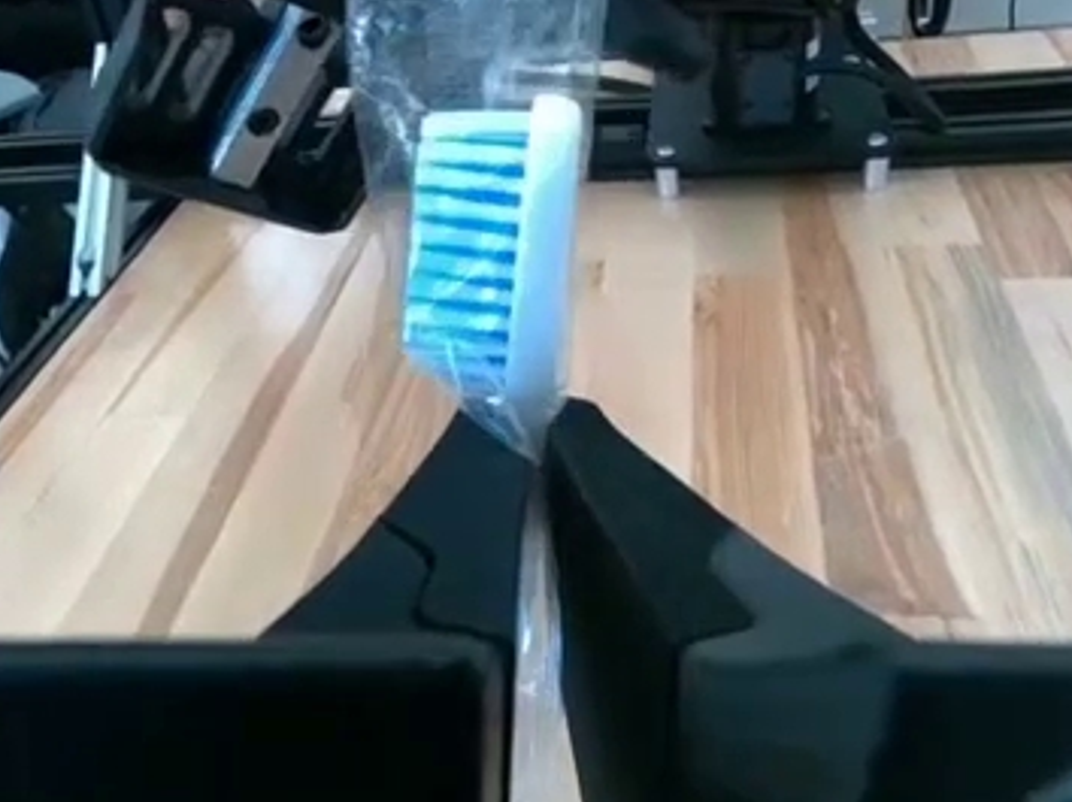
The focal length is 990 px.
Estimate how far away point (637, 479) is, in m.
0.083
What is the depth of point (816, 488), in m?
0.351
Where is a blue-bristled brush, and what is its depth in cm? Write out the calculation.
Pixel: (498, 164)
Endpoints: (478, 418), (501, 110)
Span in the image = √((501 - 478)² + (418 - 110)²) = 309 px
Actual span ≈ 3.0 cm
Distance from the camera = focal length × actual span / span in the image = 990 × 3.0 / 309 = 9.6 cm
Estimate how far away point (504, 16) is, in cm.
10.1
